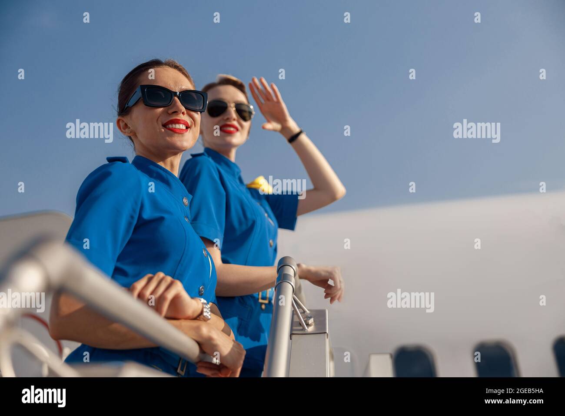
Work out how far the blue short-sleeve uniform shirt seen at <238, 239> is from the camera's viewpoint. approximately 2.01 m
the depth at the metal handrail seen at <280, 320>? approximately 1.53 m
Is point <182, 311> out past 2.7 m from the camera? no
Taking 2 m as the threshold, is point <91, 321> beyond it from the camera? no
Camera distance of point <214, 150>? approximately 2.30 m
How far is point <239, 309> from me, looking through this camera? approximately 1.94 m
